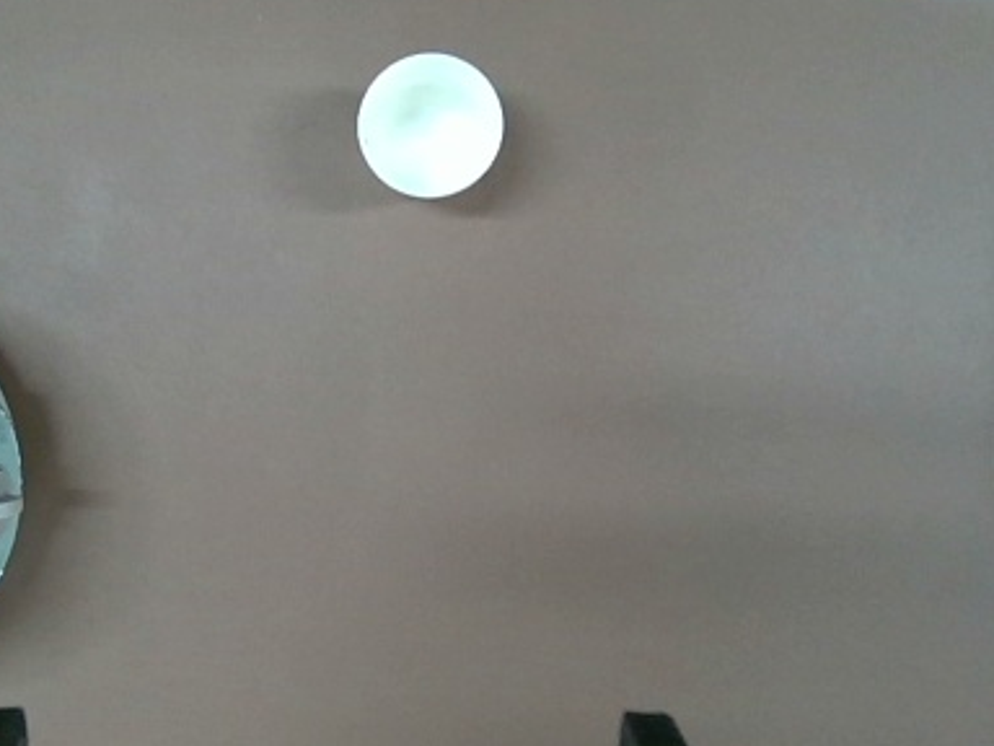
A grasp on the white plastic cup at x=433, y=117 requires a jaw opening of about 8.1 cm.
